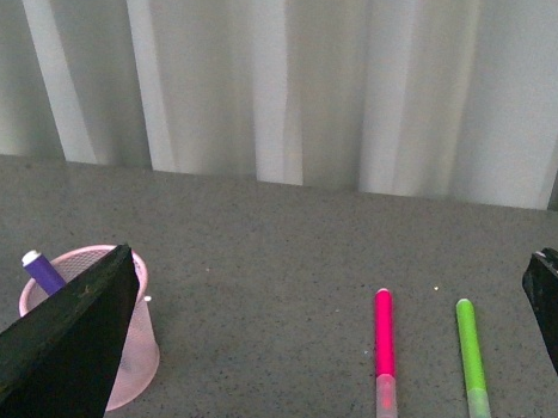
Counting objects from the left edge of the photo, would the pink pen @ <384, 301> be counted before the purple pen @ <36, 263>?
no
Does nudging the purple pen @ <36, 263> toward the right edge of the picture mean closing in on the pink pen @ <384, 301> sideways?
yes
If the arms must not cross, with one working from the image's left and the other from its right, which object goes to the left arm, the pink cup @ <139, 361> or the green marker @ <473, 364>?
the pink cup
